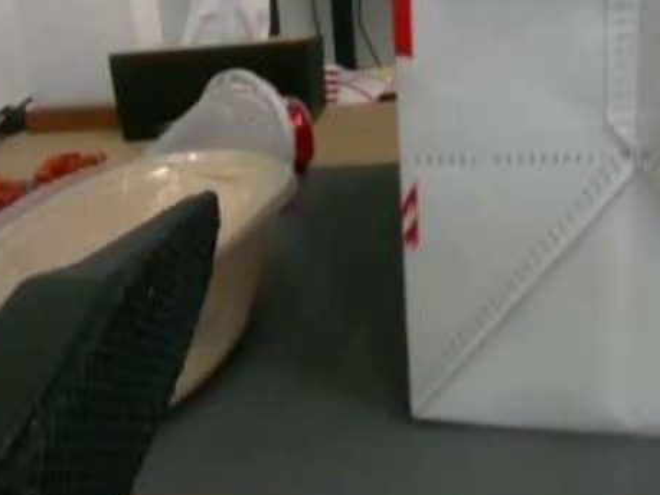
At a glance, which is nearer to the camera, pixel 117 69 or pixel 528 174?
pixel 528 174

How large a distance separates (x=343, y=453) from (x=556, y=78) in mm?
148

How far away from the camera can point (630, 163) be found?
25.5cm

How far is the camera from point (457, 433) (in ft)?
0.994

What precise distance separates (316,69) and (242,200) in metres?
0.396

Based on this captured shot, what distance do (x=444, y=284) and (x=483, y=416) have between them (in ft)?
0.158

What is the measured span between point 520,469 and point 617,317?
60 millimetres

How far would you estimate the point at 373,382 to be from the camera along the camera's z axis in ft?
1.138

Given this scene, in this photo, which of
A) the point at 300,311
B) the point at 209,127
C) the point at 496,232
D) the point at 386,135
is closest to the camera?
the point at 496,232

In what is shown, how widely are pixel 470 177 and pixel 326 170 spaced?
0.378 m

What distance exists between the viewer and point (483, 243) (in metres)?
0.281

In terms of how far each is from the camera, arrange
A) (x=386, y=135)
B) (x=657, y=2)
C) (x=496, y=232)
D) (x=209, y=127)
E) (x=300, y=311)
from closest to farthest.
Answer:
(x=657, y=2), (x=496, y=232), (x=300, y=311), (x=209, y=127), (x=386, y=135)

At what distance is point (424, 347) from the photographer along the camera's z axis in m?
0.301

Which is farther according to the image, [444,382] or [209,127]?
[209,127]

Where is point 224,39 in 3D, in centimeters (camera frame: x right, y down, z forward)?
(-11.8, -17.9, 82.1)

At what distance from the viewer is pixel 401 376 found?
347 mm

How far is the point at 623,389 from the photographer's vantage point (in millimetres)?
276

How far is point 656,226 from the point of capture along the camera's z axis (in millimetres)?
257

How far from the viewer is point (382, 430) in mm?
313

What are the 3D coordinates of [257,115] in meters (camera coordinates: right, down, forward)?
(-0.052, -0.073, 0.529)

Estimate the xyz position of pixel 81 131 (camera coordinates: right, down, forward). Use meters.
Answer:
(-0.301, -0.109, 0.915)

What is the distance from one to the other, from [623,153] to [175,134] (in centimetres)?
34.9

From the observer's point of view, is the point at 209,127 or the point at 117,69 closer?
the point at 209,127
